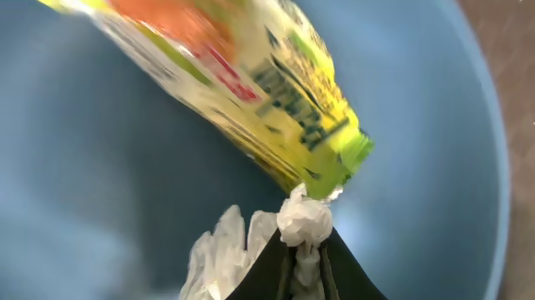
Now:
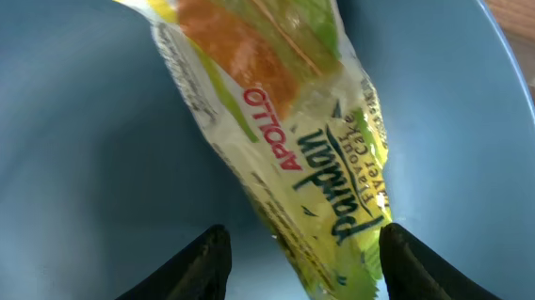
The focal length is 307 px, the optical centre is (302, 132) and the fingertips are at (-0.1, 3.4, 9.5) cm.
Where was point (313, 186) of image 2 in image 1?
[273, 108]
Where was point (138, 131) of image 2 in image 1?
[130, 111]
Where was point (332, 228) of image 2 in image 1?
[300, 139]
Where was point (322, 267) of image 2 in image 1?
[289, 166]
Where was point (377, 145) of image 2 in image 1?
[320, 57]
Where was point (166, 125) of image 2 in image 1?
[148, 101]
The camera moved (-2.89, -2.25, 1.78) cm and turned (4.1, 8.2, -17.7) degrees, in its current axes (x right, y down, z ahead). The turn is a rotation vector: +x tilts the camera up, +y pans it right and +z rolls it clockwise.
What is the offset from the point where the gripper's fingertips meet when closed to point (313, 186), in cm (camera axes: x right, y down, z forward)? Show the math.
In image 1: (273, 108)
Lens distortion: small
With the camera's turn undone = (273, 108) rotated by (-4.1, -8.2, 17.7) degrees = (234, 115)
Parallax in x = 234 − 313 = -79 px
Pixels from centre = 234 − 302 = -68 px
Depth = (focal length × move right − pixels from centre × move ahead) / parallax = (307 × (-2.89) − (-68) × 1.78) / (-79) = (-887.23 − (-121.04)) / (-79) = -766.19 / (-79) = 9.7 cm
Right of the camera = (x − centre x) × depth / focal length = (313 − 302) × 9.7 / 307 = 0.3 cm
Down from the camera = (y − centre y) × depth / focal length = (186 − 132) × 9.7 / 307 = 1.7 cm
Offset = (right, down, depth) − fingertips = (0.3, 1.7, 9.7) − (-0.1, 3.4, 9.5) = (0.4, -1.7, 0.2) cm
Between the fingers? maybe
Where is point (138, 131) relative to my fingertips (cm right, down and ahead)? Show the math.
In image 1: (130, 111)
Lens distortion: small
With the camera's turn undone = (130, 111) rotated by (-4.1, -8.2, 17.7) degrees = (82, 69)
Parallax in y = 69 − 131 = -62 px
Pixels from centre = 69 − 132 = -63 px
Depth = (focal length × move down − pixels from centre × move ahead) / parallax = (307 × (-2.25) − (-63) × 1.78) / (-62) = (-690.75 − (-112.14)) / (-62) = -578.61 / (-62) = 9.3 cm
Right of the camera = (x − centre x) × depth / focal length = (138 − 302) × 9.3 / 307 = -5.0 cm
Down from the camera = (y − centre y) × depth / focal length = (131 − 132) × 9.3 / 307 = 0.0 cm
Offset = (right, down, depth) − fingertips = (-5.0, 0.0, 9.3) − (-0.1, 3.4, 9.5) = (-4.9, -3.4, -0.2) cm
Between the fingers? no
